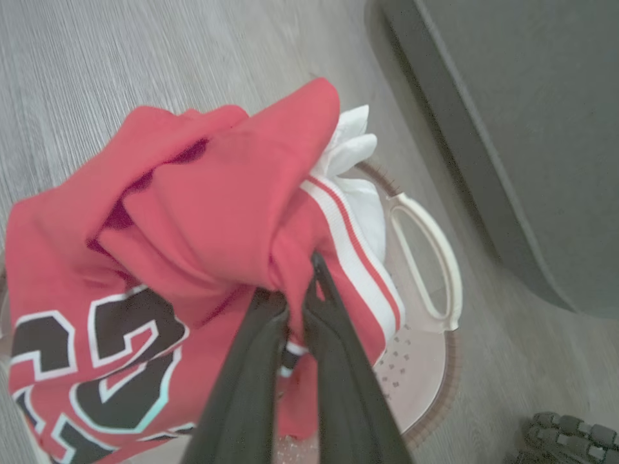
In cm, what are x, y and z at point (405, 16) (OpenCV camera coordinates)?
(12.0, -26.9, 38.0)

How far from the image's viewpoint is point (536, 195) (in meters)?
0.322

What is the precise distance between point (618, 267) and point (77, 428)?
0.410 meters

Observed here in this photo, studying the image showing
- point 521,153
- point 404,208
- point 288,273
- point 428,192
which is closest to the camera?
point 288,273

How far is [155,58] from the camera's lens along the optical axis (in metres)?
0.375

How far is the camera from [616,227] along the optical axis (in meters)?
0.273

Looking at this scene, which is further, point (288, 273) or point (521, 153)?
point (521, 153)

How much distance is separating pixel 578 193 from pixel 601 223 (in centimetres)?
3.3

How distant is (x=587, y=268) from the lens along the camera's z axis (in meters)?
0.311

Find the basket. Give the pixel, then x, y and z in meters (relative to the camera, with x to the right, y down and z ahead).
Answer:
[430,271], at (0.167, 0.055, 0.442)

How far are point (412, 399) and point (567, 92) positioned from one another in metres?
0.291

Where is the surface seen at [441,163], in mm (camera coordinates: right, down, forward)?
(200, -105, 478)

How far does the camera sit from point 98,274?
0.109 metres

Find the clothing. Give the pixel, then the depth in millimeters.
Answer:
[205,213], 96 millimeters

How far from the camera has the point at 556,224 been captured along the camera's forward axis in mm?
316

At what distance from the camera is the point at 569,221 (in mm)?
305

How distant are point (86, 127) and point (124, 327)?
0.332m

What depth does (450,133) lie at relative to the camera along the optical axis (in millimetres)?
399

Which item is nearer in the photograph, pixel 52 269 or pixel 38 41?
pixel 52 269
